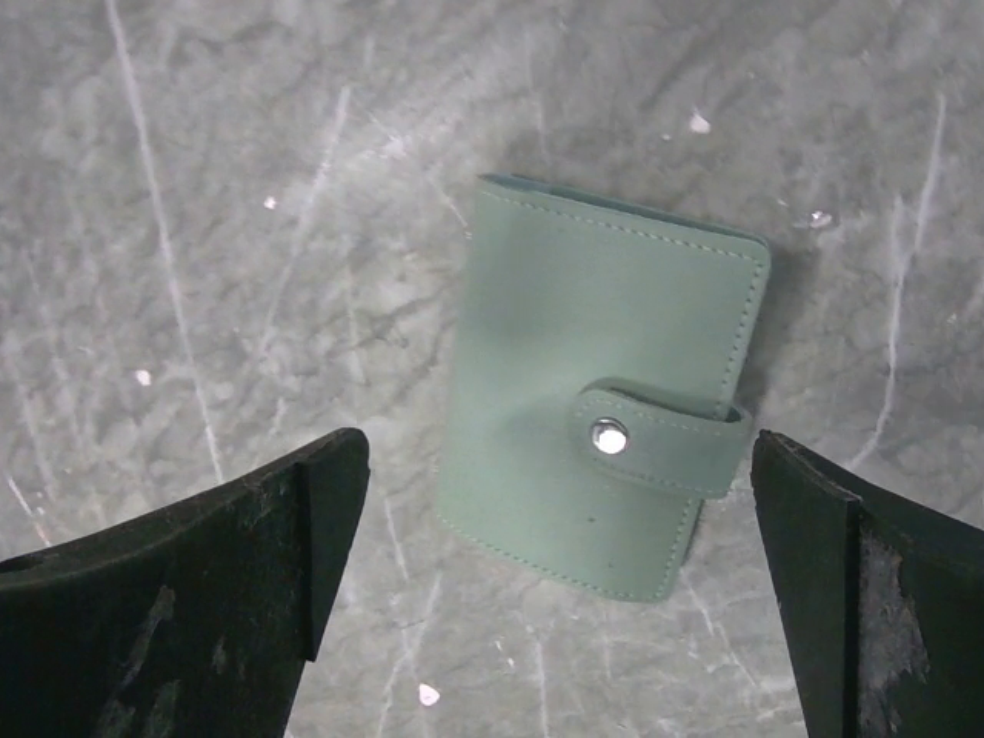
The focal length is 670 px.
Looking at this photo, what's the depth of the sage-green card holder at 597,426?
16.8 centimeters.
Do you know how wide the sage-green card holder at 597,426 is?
8.0 centimeters.
